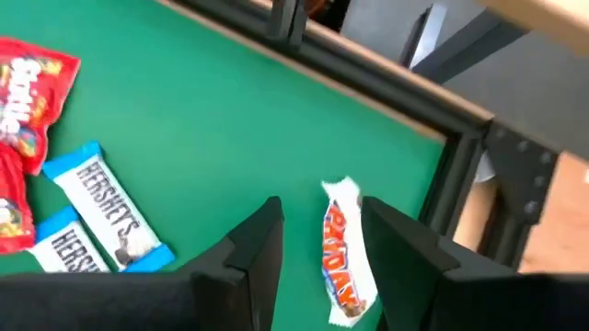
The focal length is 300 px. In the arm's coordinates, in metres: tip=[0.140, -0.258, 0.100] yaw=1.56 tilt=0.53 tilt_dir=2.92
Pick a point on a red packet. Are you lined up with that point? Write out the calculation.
Red packet: pixel (17, 230)
Spot straight below the gripper: (290, 214)
Gap right in the image ~ -0.167 m
Gap up in the image ~ -0.011 m
Image right, in the arm's axes = (cos(yaw), sin(yaw)) = (cos(1.56), sin(1.56)) = (0.011, 1.000)
Image up, in the arm's axes = (-sin(yaw), cos(yaw)) = (-1.000, 0.011)
Move = gap right * image right + gap up * image up = -0.167 * (0.011, 1.000) + (-0.011) * (-1.000, 0.011) = (0.009, -0.167) m
New position = tip + move = (0.140, -0.258) + (0.009, -0.167) = (0.149, -0.425) m
Distance to move = sqrt(0.009**2 + (-0.167)**2) = 0.167 m
Lined up (within 0.02 m)? 0.167 >= 0.02, so no
